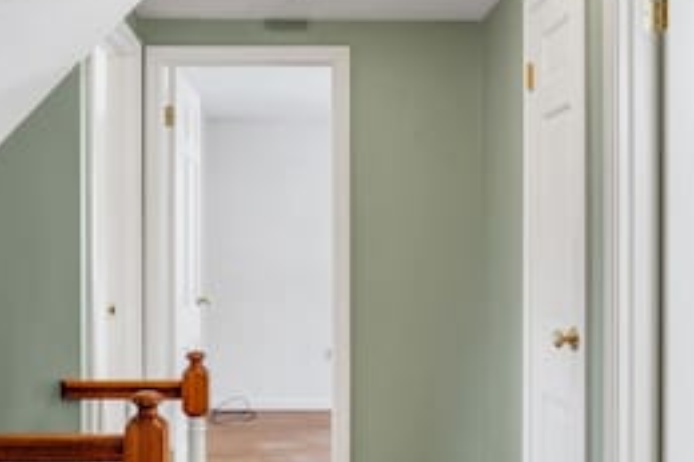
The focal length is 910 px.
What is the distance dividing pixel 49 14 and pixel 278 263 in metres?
4.84

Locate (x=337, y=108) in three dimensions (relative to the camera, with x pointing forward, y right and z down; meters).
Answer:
(3.97, -0.05, -0.53)

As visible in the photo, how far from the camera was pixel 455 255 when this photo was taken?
13.1ft

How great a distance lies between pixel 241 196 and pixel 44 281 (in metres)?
4.03

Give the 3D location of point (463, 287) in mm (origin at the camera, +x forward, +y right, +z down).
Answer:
(3984, 497, 249)

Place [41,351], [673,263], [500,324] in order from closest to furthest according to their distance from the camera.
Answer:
[673,263] < [41,351] < [500,324]

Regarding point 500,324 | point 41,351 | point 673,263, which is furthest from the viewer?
point 500,324

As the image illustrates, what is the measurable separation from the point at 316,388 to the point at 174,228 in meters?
3.25

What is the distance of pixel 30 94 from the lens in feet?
7.74

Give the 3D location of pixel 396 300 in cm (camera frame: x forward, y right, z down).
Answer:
(396, 21, 31)

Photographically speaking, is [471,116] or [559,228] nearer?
[559,228]

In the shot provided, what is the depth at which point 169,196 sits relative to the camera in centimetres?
390

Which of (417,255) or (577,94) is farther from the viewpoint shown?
(417,255)

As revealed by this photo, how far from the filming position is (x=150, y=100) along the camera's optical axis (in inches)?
150

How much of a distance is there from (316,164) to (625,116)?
15.5 feet

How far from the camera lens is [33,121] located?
297 cm

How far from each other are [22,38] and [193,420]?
1.21 meters

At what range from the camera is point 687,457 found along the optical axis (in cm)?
229

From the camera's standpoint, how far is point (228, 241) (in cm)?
692

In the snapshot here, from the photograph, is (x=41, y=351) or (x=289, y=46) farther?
(x=289, y=46)

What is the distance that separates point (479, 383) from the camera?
3937 millimetres

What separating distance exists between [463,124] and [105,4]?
1.99 meters

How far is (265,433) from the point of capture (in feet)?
19.5
